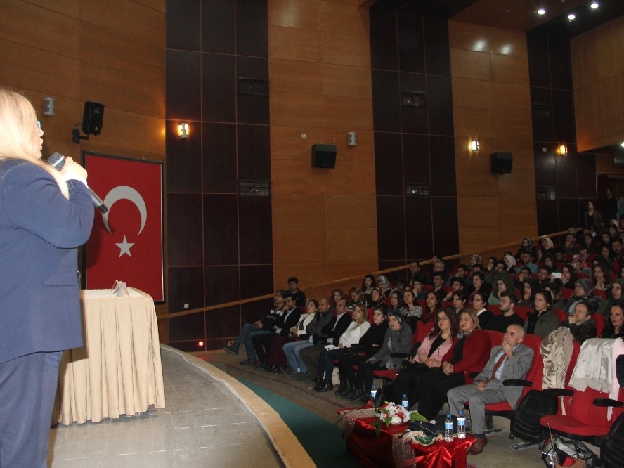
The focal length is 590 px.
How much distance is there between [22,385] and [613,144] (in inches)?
519

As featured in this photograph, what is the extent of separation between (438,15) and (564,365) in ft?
30.3

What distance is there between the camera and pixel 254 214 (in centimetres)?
1039

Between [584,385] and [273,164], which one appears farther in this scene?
[273,164]

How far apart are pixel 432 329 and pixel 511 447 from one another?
1645mm

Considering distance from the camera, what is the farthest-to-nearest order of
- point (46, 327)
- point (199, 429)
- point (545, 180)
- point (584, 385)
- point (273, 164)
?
point (545, 180), point (273, 164), point (584, 385), point (199, 429), point (46, 327)

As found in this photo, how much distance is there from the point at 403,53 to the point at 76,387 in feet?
32.5

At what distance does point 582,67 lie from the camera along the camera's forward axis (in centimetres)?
1292

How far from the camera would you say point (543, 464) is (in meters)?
4.04

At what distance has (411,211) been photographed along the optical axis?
1151 centimetres

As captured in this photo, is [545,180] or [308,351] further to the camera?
[545,180]

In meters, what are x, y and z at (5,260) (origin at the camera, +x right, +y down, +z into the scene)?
(-0.69, 0.06, 1.33)

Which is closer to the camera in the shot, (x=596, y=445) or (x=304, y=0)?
(x=596, y=445)

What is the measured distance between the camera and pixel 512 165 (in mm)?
12332

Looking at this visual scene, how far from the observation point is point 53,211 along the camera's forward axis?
1.33 meters

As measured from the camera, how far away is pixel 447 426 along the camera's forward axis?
3.81 m

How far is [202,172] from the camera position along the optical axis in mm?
10094

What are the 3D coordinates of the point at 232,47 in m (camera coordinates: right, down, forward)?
(-1.40, -3.32, 10.44)

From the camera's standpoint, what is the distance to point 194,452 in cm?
294

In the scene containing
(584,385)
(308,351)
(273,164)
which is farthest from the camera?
(273,164)

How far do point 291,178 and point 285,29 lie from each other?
109 inches

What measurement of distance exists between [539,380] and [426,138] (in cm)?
784

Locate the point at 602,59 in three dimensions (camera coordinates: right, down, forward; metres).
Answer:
(6.19, -3.72, 12.46)
